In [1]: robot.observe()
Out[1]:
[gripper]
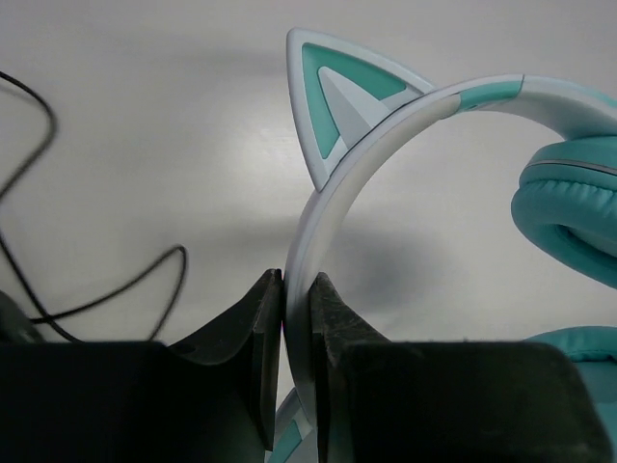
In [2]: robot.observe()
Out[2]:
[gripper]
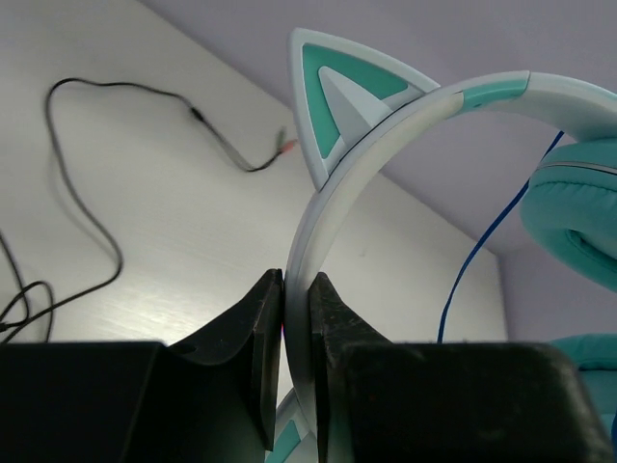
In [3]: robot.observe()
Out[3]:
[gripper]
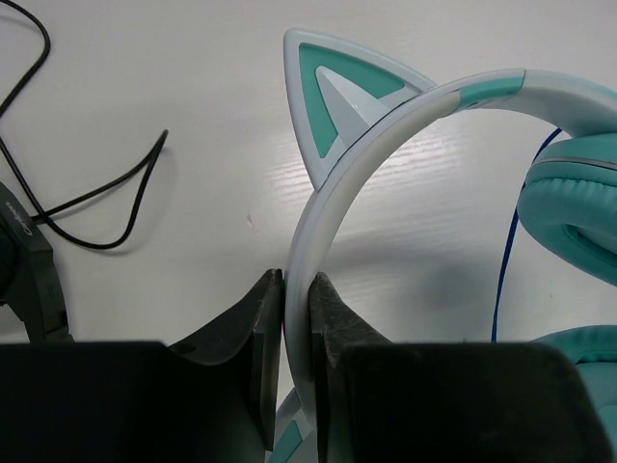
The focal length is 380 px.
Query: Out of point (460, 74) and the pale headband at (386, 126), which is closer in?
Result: the pale headband at (386, 126)
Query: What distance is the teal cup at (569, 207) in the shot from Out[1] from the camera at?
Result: roughly 0.136m
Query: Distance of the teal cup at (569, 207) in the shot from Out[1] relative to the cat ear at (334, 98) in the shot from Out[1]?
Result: roughly 0.094m
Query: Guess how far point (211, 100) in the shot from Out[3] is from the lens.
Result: roughly 0.261m
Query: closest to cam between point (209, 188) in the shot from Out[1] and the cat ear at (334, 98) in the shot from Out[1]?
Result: the cat ear at (334, 98) in the shot from Out[1]
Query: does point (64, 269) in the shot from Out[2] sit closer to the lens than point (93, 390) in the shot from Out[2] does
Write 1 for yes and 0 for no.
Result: 0
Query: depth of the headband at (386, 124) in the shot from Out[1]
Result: roughly 0.123m
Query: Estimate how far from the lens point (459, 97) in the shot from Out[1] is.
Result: roughly 0.125m
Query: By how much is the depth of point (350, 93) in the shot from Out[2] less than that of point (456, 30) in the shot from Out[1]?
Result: 0.188m
